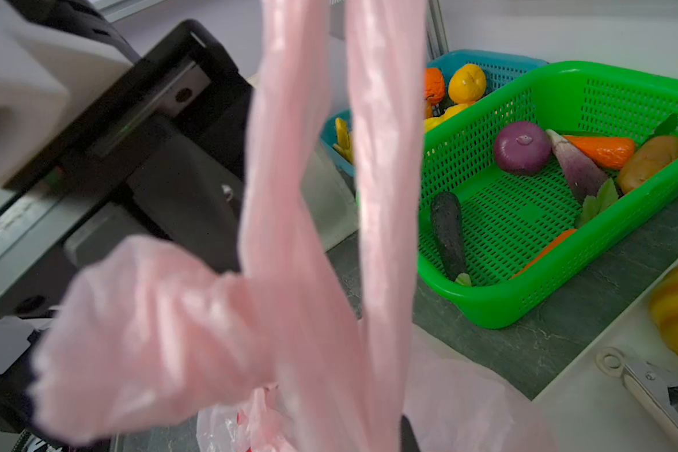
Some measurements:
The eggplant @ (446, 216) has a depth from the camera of 0.483 m.
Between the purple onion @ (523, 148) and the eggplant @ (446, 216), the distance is 0.140 m.
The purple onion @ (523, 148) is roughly 0.074 m across.
